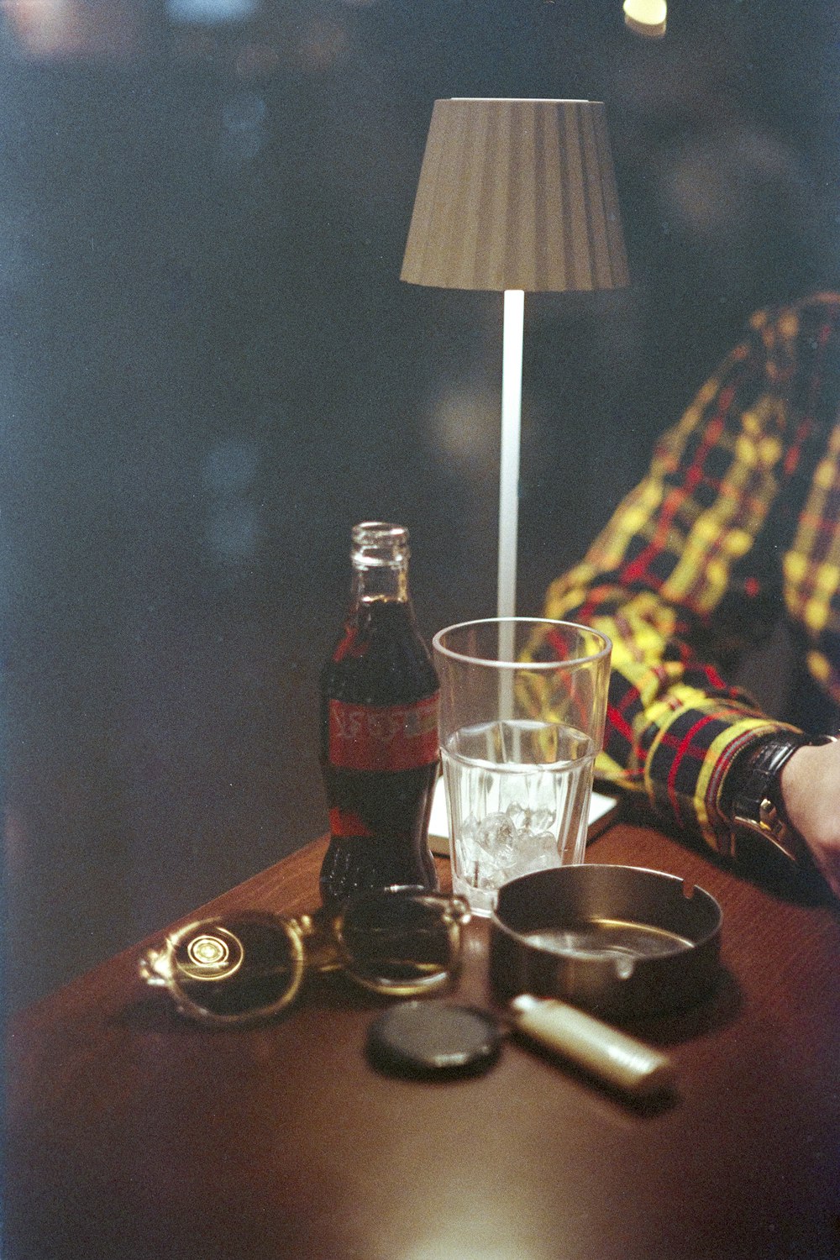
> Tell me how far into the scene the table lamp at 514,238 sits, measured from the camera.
About 954 mm.
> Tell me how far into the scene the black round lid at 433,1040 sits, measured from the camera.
About 737 mm.
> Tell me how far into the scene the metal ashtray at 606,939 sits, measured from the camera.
About 801 mm.
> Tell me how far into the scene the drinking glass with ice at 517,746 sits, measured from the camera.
About 904 mm.
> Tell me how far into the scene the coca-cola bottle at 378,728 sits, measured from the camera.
About 825 mm.
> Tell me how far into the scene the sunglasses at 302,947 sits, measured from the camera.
About 803 mm.
